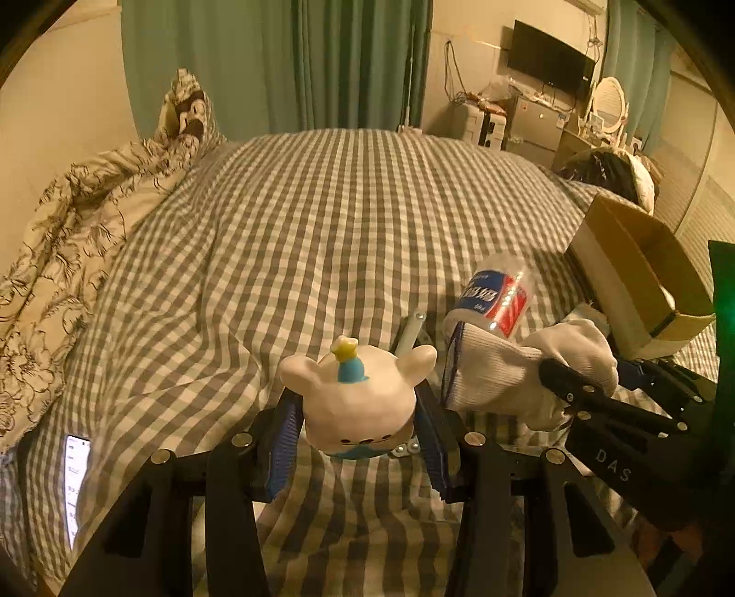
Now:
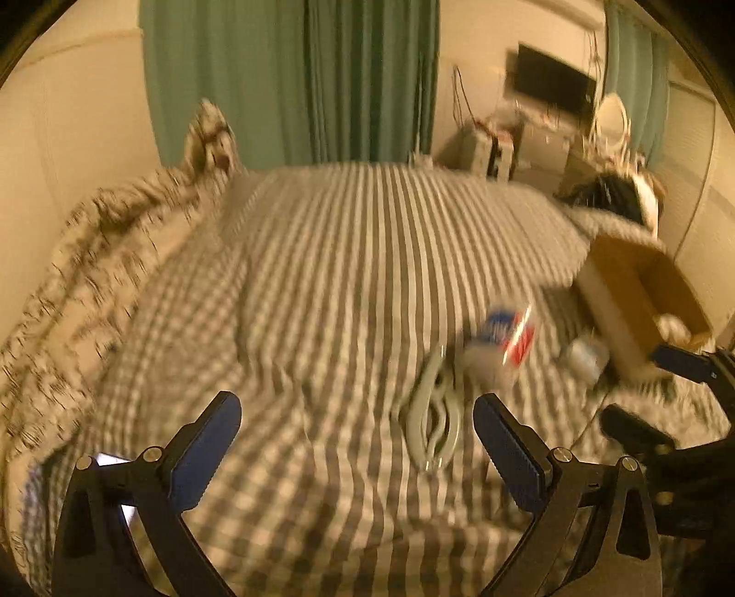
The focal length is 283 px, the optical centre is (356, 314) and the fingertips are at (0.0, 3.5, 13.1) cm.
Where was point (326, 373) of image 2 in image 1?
[287, 341]
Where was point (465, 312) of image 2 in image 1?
[448, 276]
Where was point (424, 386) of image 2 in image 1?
[400, 354]
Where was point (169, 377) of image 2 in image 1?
[125, 349]
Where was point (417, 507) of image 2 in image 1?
[386, 498]
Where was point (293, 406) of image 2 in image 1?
[249, 378]
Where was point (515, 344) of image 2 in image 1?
[505, 310]
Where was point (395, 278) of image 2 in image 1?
[371, 240]
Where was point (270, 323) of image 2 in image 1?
[232, 289]
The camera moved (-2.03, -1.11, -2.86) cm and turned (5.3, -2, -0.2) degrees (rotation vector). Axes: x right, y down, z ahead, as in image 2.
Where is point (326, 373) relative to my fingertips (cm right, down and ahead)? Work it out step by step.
In image 1: (287, 341)
Lens distortion: small
Without the rotation = (287, 341) rotated by (-5.3, 2, 0.2) degrees = (296, 367)
Parallax in x = 296 - 326 = -30 px
Pixels from centre = 296 - 356 = -60 px
Depth = (focal length × move right - pixels from centre × move ahead) / parallax = (283 × (-2.03) - (-60) × (-2.86)) / (-30) = (-574.49 - 171.6) / (-30) = -746.09 / (-30) = 24.9 cm
Right of the camera = (x - centre x) × depth / focal length = (326 - 356) × 24.9 / 283 = -2.6 cm
Down from the camera = (y - centre y) × depth / focal length = (373 - 314) × 24.9 / 283 = 5.2 cm
From the fingertips = (right, down, depth) - fingertips = (-2.6, 5.2, 24.9) - (0.0, 3.5, 13.1) = (-2.6, 1.7, 11.8) cm
Would the fingertips close on that exact spot? no
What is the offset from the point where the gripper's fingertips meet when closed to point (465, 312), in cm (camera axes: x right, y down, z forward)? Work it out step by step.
In image 1: (448, 276)
Lens distortion: too large to triangulate
Estimated depth ≈ 31.2 cm
Right of the camera ≈ 12.6 cm
Down from the camera ≈ -0.2 cm
From the fingertips = (right, down, depth) - fingertips = (12.6, -0.2, 31.2) - (0.0, 3.5, 13.1) = (12.6, -3.7, 18.1) cm
Would the fingertips close on that exact spot? no
